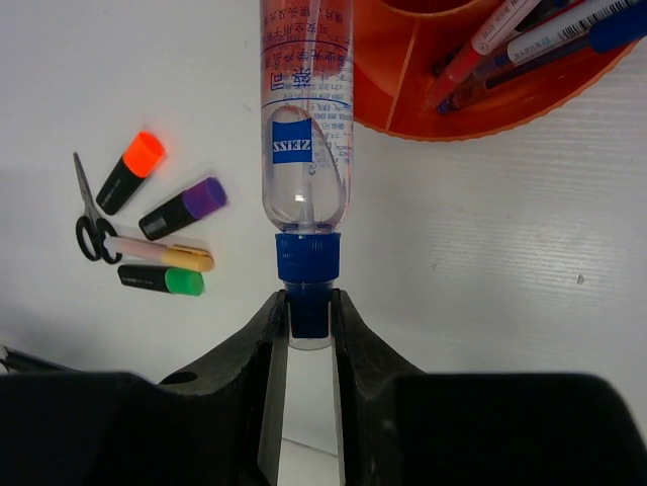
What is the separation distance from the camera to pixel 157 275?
39.0 centimetres

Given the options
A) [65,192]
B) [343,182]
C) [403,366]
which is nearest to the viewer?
[403,366]

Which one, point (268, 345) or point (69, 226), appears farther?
point (69, 226)

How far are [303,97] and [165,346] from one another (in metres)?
0.412

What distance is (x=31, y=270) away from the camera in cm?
50.4

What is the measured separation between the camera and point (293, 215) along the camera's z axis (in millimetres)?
129

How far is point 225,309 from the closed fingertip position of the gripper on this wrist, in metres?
0.263

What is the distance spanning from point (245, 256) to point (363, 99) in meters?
0.205

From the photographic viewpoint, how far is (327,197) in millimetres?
129

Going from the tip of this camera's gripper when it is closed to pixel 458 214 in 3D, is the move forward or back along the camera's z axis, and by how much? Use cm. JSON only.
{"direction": "forward", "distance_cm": 11.7}

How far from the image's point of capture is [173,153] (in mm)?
337

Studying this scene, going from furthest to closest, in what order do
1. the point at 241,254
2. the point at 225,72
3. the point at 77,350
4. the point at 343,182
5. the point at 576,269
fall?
the point at 77,350 > the point at 241,254 > the point at 225,72 > the point at 576,269 > the point at 343,182

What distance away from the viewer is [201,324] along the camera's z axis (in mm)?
416

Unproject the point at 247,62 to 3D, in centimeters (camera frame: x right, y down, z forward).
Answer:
(-5.5, -12.9, 27.8)

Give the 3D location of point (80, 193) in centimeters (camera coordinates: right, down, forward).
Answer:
(-25.1, -5.3, 40.6)

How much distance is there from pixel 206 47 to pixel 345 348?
0.273 m

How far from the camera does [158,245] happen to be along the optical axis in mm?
380

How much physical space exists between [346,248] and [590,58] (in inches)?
7.88

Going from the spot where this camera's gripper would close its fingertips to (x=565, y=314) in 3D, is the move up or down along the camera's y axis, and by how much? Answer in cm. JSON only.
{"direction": "down", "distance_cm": 2.7}

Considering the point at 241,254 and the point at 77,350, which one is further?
the point at 77,350

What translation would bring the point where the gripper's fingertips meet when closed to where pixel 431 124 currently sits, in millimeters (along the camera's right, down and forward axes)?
(53, -75, 33)

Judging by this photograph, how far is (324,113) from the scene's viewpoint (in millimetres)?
124

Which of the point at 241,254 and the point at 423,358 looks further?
the point at 241,254

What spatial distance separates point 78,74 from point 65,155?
0.088 m

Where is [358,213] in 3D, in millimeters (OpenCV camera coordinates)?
(24, -24, 294)

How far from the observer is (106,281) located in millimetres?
450

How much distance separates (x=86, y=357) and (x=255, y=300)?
329 millimetres
